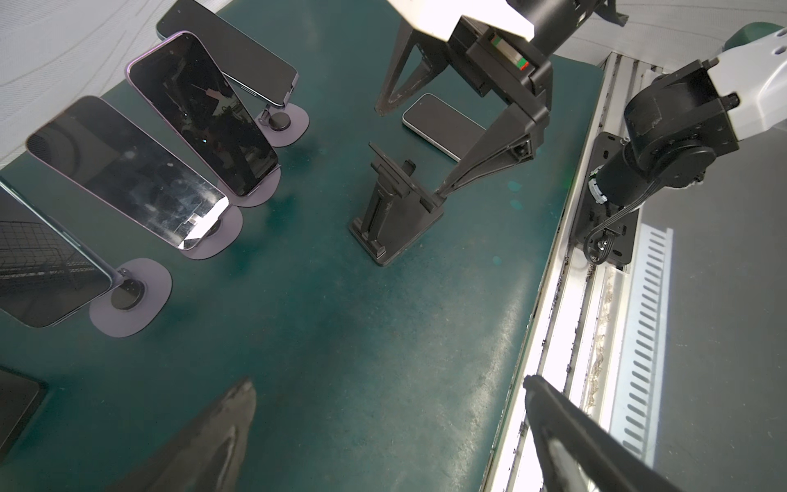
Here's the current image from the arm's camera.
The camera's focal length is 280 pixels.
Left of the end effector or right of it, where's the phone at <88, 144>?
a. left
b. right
a

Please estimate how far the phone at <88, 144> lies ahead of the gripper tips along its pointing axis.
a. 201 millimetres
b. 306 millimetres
a

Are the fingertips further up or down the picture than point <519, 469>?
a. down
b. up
b

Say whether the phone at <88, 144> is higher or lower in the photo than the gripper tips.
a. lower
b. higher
b

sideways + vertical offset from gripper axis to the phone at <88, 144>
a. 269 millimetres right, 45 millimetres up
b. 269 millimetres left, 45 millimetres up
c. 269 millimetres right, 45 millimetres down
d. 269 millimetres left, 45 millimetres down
b

